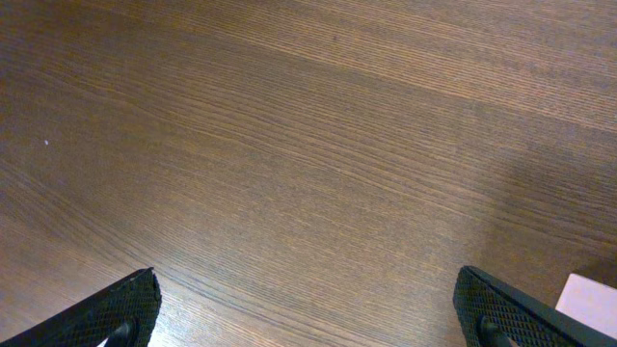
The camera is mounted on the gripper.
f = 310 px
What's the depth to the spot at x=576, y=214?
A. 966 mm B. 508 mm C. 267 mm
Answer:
C
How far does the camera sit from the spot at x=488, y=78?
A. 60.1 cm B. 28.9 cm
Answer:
B
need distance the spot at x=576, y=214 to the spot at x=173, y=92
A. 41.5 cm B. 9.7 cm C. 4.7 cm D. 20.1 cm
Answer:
A
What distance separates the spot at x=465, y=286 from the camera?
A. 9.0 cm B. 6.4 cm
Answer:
A
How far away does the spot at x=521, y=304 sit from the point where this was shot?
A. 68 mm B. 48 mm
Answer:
A
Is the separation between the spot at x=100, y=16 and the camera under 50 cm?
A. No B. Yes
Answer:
B
